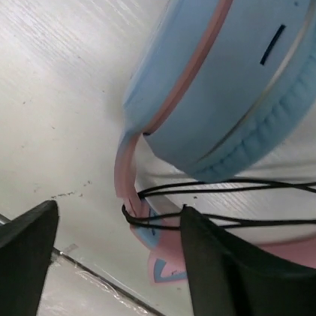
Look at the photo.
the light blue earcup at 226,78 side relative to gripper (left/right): right
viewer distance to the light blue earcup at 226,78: 92 millimetres
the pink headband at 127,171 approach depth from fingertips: 25 millimetres
